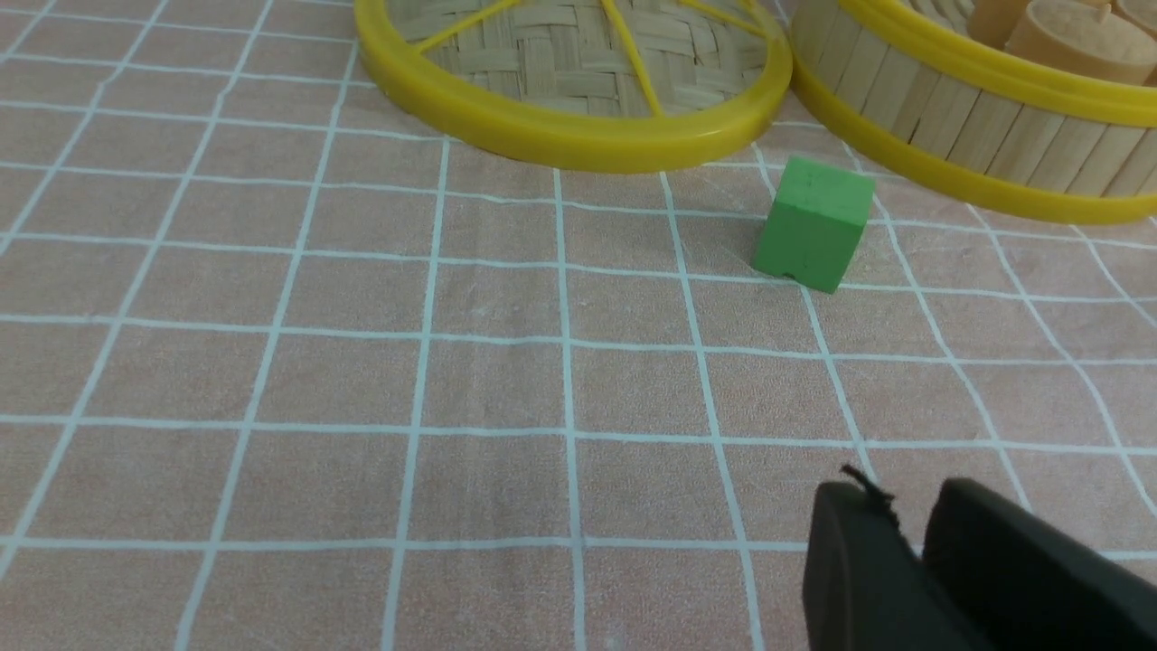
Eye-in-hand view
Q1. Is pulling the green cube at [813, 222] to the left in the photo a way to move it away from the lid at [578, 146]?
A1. No.

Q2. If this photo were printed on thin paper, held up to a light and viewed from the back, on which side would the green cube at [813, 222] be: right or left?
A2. Left.

